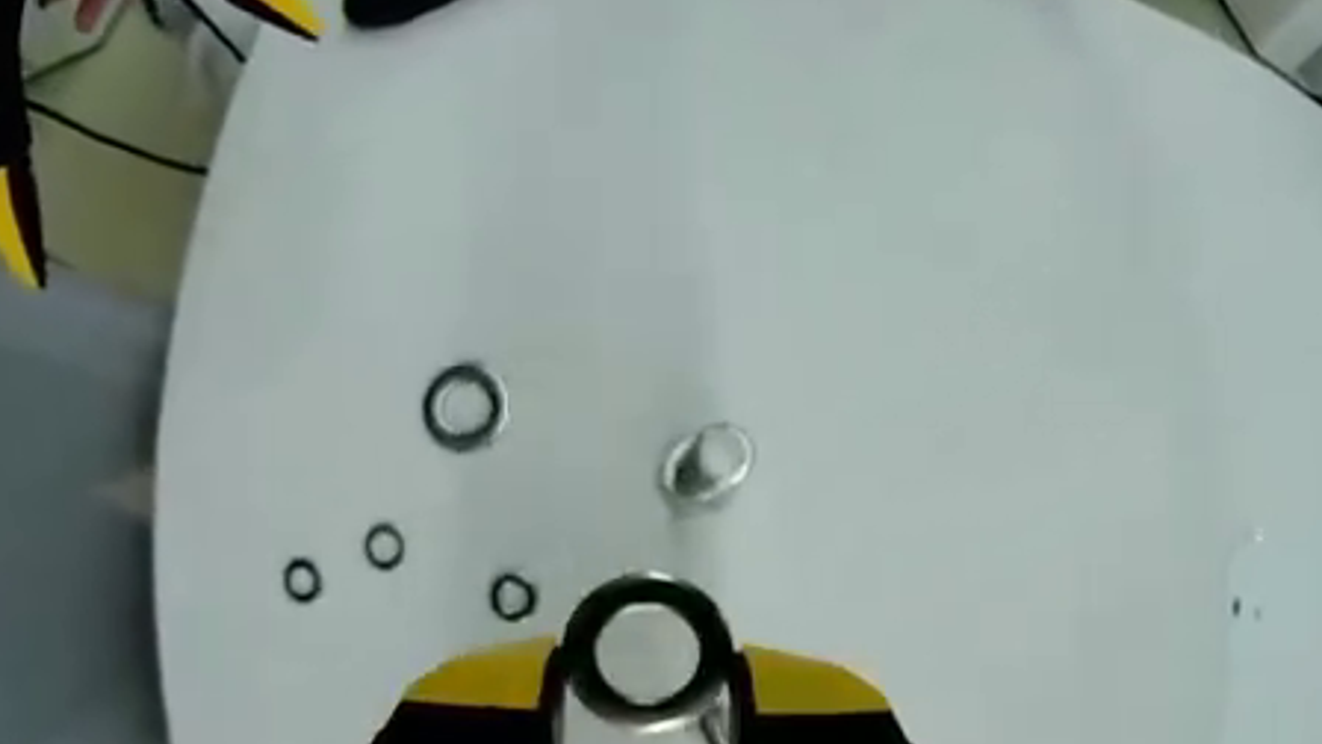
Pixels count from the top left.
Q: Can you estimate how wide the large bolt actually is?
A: 2.6 cm
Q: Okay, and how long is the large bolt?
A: 3.8 cm
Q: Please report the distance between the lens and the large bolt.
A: 21.7 cm
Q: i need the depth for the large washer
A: 22.1 cm
